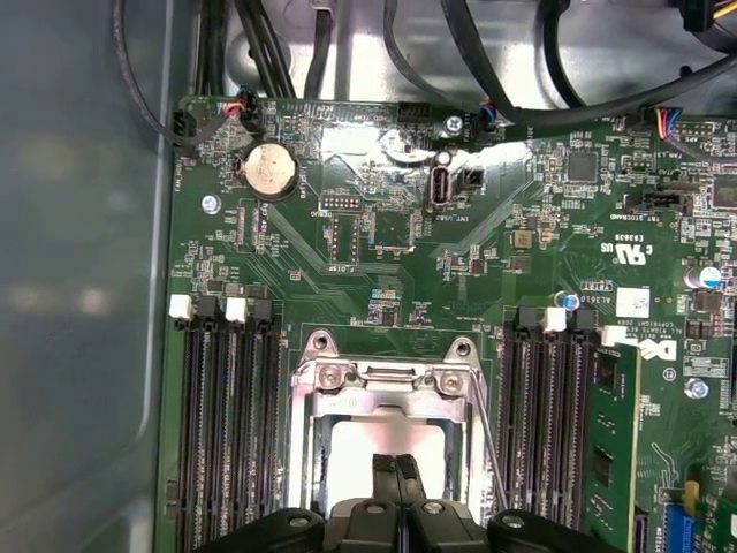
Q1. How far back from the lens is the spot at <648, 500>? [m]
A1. 0.178 meters.

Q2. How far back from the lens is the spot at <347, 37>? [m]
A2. 0.196 meters.

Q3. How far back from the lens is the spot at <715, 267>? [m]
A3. 0.178 meters.

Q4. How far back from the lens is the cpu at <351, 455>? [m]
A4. 0.170 meters.

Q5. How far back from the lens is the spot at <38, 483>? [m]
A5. 0.119 meters.

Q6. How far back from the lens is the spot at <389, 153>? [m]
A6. 0.180 meters.

